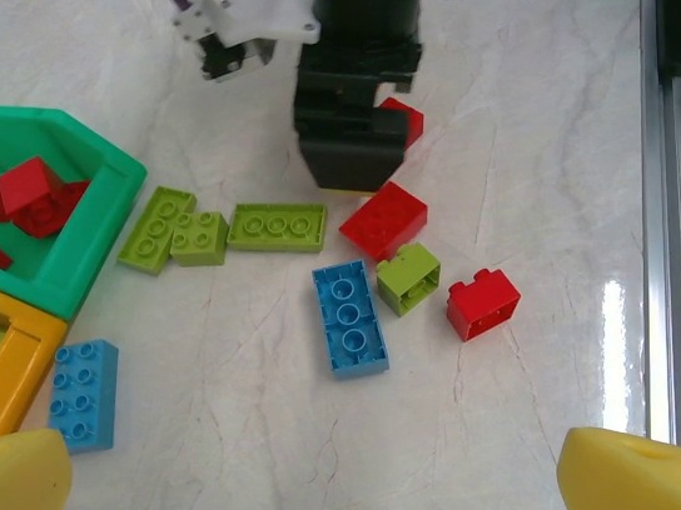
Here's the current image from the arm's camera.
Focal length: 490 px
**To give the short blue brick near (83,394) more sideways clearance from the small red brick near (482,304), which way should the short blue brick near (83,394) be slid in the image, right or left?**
Left

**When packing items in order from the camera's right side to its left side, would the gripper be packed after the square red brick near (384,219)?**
Yes

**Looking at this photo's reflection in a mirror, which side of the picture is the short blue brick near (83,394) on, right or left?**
Right

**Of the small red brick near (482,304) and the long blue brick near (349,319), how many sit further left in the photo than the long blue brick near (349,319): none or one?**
None

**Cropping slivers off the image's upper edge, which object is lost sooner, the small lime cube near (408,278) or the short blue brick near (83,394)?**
The small lime cube

